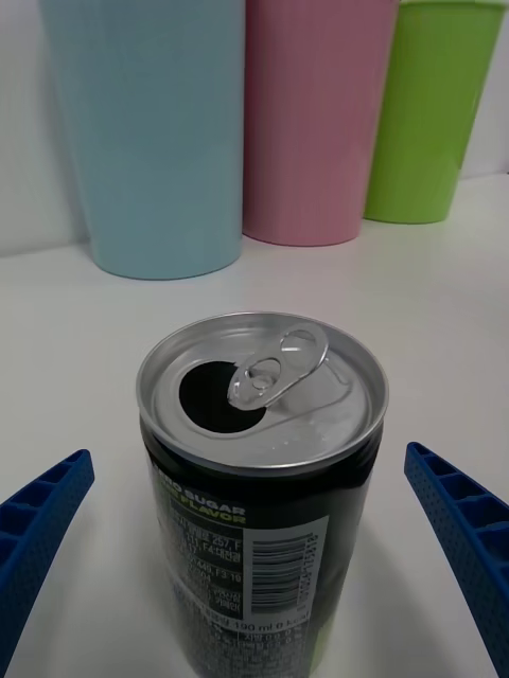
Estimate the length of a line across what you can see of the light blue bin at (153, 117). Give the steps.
Real size ~ 14.2 cm
Opposite edges: (70, 139), (242, 139)
Apparent size = 242 - 70 = 172 px
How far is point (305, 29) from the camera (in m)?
0.348
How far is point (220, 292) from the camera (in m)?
0.362
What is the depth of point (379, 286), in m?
0.374
